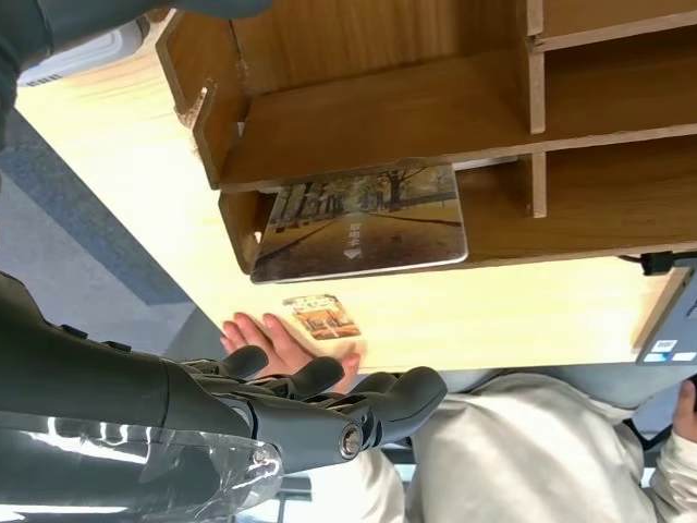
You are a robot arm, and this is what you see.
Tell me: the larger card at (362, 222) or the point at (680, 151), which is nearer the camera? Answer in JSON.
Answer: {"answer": "larger card at (362, 222)"}
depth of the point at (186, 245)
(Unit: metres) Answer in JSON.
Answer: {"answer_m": 0.382}
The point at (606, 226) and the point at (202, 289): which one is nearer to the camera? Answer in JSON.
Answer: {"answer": "point at (606, 226)"}
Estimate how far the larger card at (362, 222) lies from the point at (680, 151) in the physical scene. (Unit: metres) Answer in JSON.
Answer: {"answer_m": 0.109}
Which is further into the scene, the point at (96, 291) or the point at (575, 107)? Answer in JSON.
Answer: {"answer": "point at (96, 291)"}
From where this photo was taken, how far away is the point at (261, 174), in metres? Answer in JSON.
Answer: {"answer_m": 0.152}
